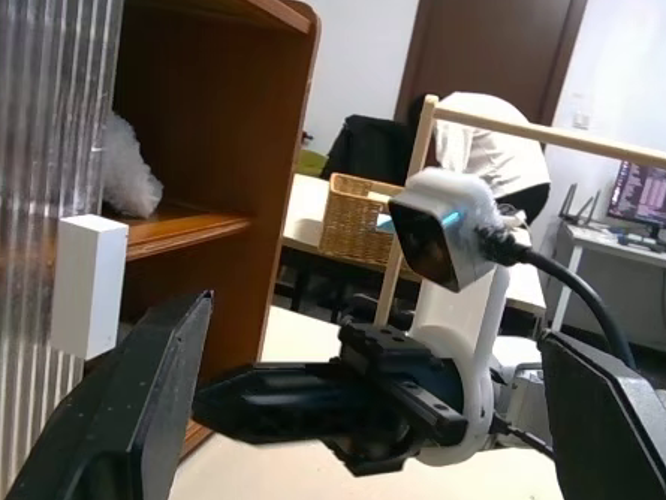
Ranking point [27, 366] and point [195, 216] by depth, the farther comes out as point [195, 216].
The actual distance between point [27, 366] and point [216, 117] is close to 26.7 cm.
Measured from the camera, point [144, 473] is 7.2 cm away.
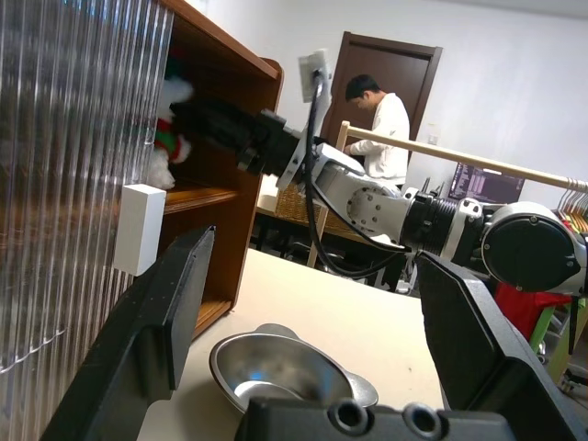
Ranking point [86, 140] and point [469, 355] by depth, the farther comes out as point [86, 140].
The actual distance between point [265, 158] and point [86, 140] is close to 17.9 cm.
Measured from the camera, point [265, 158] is 35.4 cm away.
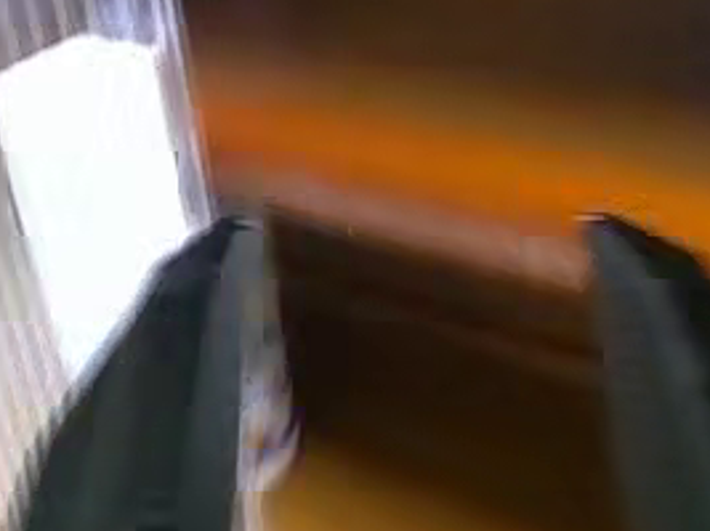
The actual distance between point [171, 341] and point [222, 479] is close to 1.3 cm.
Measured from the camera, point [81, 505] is 7.4 cm away.
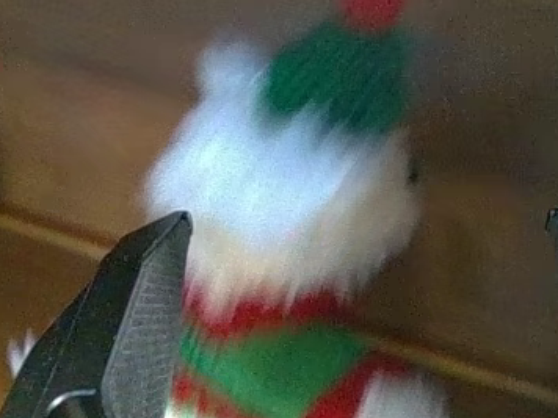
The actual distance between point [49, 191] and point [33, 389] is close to 24.3 cm.
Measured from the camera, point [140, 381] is 8.4 cm away.
